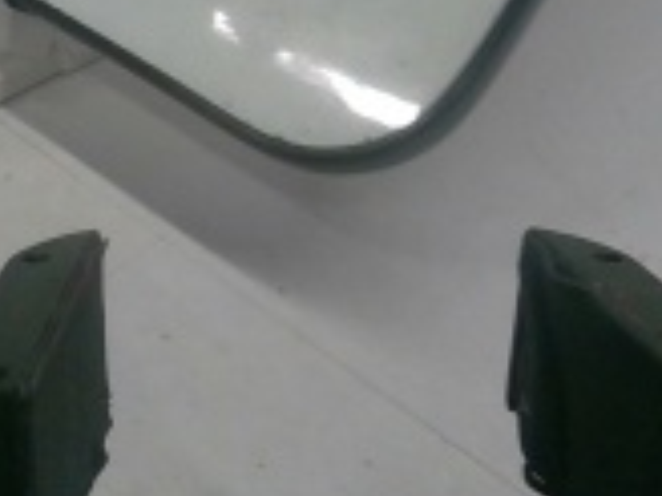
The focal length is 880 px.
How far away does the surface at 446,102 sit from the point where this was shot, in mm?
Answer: 162
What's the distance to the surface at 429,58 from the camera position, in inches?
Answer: 6.4
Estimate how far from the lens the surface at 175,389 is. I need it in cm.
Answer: 16.3
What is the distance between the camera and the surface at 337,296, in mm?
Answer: 185
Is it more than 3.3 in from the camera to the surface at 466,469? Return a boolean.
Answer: true
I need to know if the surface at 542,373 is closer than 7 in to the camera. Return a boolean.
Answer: true
